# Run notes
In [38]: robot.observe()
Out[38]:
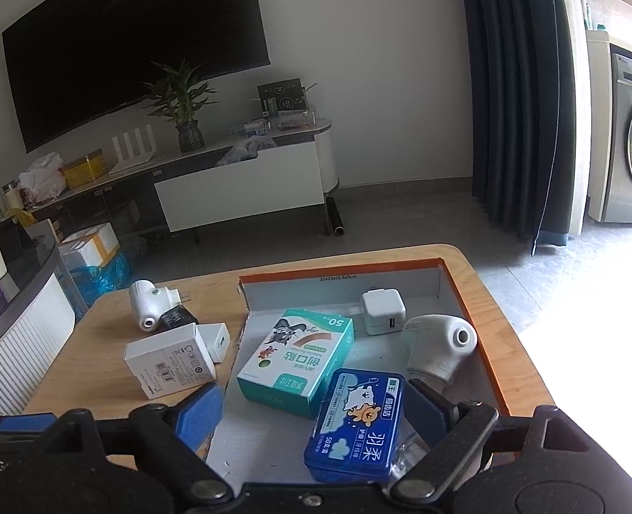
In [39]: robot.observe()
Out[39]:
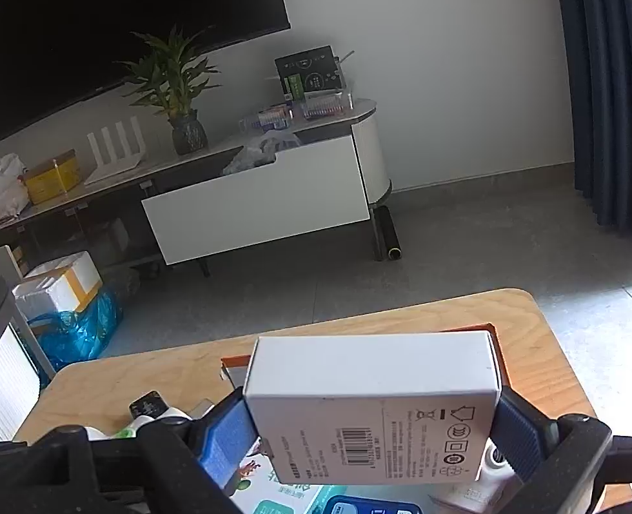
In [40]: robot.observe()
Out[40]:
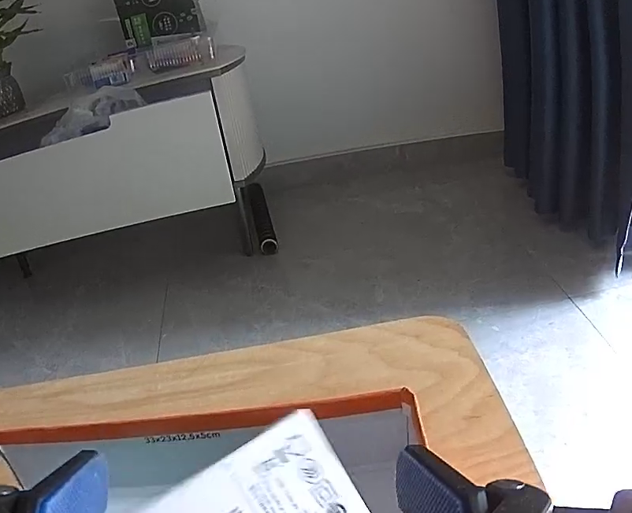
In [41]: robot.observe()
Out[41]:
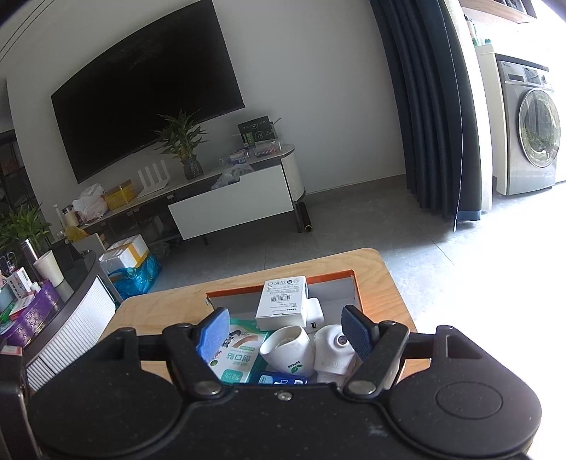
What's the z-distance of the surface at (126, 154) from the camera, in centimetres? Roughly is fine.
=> I'd say 137 cm.
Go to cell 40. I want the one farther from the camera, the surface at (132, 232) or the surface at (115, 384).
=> The surface at (132, 232) lies farther out.
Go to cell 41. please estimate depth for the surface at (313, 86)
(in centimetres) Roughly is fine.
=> I'd estimate 126 cm.
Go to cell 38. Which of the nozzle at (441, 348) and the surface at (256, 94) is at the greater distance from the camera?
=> The surface at (256, 94), by depth.
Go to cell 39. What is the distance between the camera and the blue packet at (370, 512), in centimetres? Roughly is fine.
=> 23 cm or so.
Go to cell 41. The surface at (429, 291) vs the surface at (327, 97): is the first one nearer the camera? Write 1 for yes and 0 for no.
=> 1
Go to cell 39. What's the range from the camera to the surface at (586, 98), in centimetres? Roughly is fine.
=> Its depth is about 119 cm.
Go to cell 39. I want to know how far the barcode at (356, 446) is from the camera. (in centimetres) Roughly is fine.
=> It's about 12 cm away.
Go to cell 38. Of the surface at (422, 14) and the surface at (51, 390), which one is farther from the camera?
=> The surface at (422, 14) is further away.
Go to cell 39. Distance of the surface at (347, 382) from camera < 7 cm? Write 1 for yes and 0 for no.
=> 0
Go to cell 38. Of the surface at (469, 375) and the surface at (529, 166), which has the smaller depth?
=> The surface at (469, 375), by the look of it.
